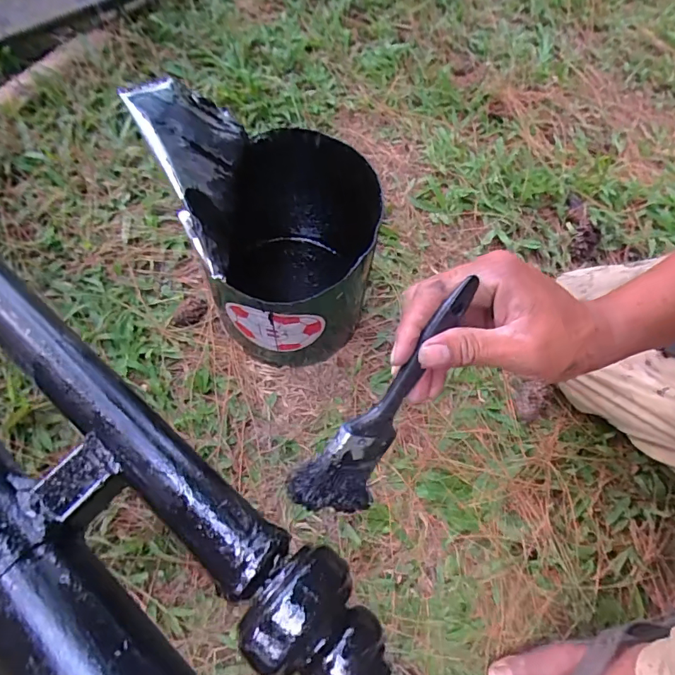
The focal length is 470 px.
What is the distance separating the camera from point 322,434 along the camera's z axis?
552 mm

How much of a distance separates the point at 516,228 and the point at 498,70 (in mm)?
378

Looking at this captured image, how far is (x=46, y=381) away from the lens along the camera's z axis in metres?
0.332

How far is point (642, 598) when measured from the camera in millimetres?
483

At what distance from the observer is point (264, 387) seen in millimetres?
576

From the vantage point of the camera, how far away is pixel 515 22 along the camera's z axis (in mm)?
1017

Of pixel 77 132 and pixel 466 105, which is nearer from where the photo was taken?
pixel 77 132

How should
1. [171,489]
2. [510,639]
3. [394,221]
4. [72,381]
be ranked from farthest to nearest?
1. [394,221]
2. [510,639]
3. [72,381]
4. [171,489]

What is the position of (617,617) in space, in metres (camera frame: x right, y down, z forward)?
(0.280, 0.281, 0.474)

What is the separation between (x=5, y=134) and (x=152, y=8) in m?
0.398

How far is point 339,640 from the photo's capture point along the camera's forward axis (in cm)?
26.5

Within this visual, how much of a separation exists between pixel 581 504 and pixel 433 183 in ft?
1.630

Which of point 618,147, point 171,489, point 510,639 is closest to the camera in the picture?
point 171,489

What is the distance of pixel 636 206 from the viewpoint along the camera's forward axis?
72.3 centimetres

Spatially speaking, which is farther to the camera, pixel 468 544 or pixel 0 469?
pixel 468 544

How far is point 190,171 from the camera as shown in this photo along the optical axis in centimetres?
40.4

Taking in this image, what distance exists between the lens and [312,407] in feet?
1.873

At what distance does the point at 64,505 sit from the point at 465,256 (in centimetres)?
58.8

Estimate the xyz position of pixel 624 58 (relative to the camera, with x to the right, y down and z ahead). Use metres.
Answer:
(0.582, -0.566, 0.960)

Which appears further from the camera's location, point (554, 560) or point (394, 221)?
point (394, 221)

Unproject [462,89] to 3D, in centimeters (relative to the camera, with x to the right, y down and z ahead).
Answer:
(22.7, -45.0, 85.9)

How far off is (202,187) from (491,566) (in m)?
0.469

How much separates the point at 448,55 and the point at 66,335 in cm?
93.2
